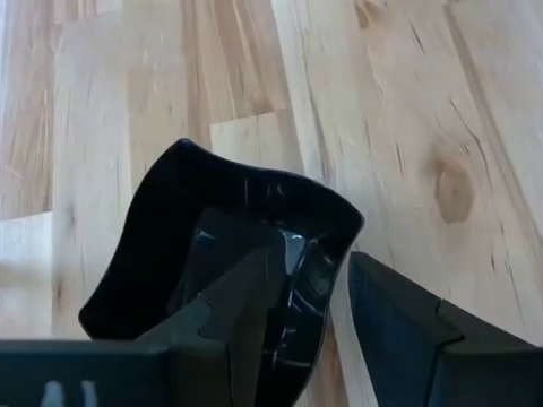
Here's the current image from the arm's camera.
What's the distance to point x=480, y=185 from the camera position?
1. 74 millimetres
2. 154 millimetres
2
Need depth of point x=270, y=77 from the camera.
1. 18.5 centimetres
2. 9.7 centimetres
1
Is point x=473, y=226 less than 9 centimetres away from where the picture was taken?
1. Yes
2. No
2
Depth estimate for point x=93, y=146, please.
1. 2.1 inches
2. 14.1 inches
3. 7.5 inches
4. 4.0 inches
3
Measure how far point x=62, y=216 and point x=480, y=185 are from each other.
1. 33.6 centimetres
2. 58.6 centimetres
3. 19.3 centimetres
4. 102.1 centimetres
3
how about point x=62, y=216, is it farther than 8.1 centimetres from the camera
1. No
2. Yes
2
